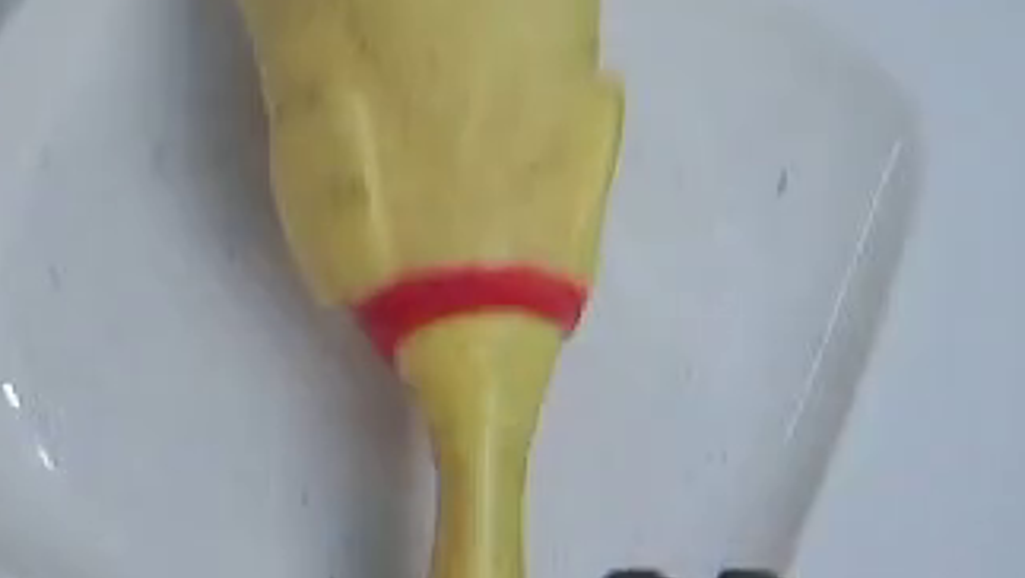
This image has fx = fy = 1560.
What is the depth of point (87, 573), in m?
0.370
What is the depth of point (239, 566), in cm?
38.0
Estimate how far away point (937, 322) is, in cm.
46.2
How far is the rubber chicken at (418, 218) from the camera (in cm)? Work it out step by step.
Physical size ≈ 7.4 cm
Endpoints: (288, 243), (613, 183)
Size in pixels = √((613 − 288)² + (243 − 183)²) = 330 px
Distance from the camera = focal length × physical size / size in pixels = 1560 × 7.4 / 330 = 35.0 cm
